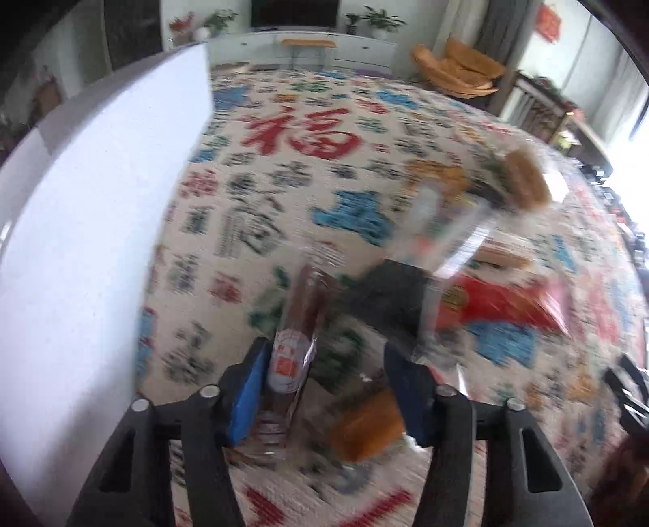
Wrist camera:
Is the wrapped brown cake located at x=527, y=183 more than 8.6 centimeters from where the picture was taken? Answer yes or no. yes
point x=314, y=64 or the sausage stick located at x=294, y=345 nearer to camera That's the sausage stick located at x=294, y=345.
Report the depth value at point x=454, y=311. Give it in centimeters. Around 12.7 centimeters.
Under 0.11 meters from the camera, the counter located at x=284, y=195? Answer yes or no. no
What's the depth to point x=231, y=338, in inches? Point x=231, y=338 sits about 4.9 inches away.
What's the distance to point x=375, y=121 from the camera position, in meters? Roughly 0.258 meters from the viewpoint.
